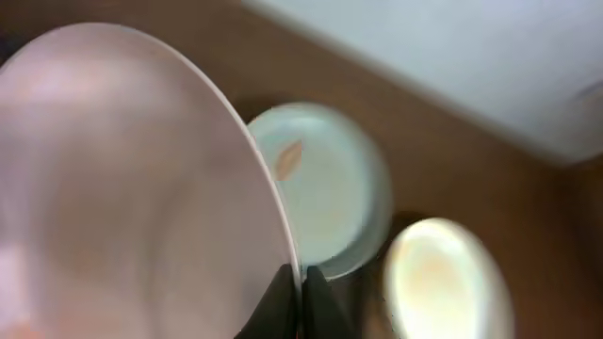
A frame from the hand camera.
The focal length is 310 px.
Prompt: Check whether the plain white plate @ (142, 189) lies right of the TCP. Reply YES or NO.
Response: NO

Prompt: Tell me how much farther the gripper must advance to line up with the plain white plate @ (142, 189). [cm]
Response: 4.8

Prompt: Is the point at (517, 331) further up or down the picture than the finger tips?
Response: down

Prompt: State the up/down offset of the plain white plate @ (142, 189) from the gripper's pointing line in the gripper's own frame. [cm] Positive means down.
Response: -0.6

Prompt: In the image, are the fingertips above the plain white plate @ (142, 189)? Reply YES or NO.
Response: NO

